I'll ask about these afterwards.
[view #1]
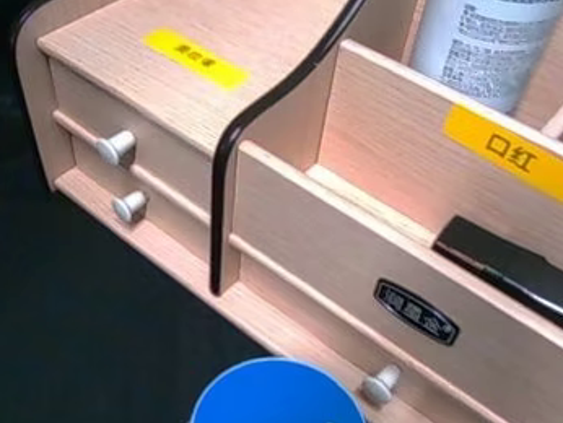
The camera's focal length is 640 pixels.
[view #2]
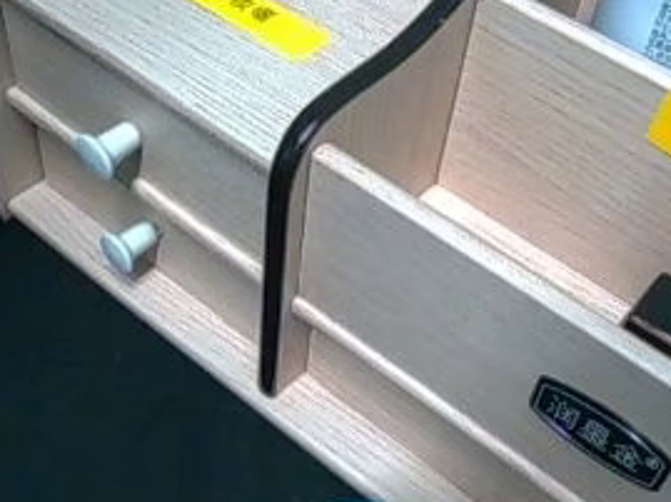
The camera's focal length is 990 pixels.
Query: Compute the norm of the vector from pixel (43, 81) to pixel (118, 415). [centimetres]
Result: 9.2 cm
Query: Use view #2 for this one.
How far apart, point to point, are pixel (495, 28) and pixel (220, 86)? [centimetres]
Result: 6.4 cm
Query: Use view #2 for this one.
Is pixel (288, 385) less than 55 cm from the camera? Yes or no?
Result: Yes
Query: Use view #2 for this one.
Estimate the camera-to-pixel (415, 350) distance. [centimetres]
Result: 21.7 cm
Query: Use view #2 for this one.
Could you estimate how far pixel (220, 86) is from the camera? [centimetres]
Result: 22.9 cm
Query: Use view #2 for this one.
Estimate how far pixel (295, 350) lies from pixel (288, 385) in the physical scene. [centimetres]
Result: 1.5 cm
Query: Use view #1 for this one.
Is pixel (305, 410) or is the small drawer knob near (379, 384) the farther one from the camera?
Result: The small drawer knob near (379, 384)
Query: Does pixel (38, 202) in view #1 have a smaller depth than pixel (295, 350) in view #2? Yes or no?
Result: No
